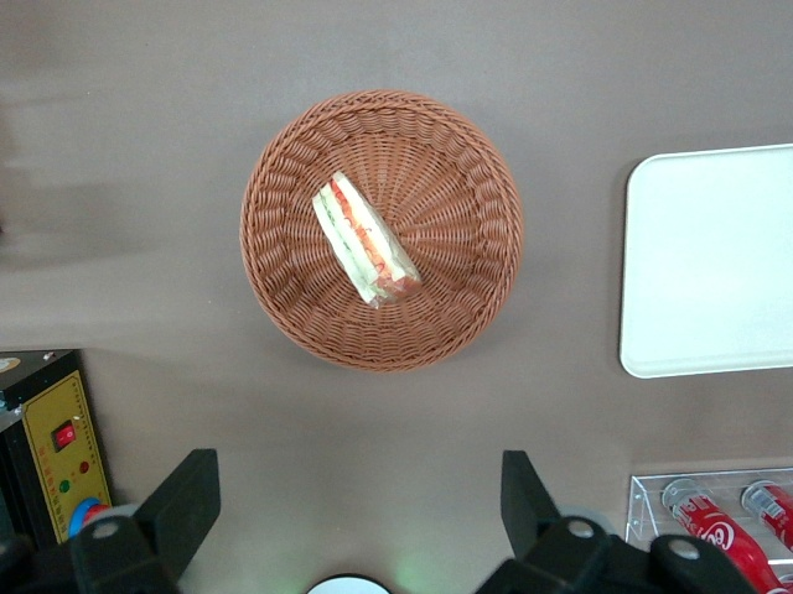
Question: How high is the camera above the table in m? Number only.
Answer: 0.552

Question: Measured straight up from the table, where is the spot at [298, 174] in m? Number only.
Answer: 0.016

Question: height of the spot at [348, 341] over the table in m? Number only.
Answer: 0.032

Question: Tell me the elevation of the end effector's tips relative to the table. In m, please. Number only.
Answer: 0.409

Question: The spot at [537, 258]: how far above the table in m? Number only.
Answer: 0.000

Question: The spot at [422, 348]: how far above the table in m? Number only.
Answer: 0.041

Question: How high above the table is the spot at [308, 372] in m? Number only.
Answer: 0.000

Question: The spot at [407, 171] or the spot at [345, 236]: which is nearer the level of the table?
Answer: spot at [407, 171]

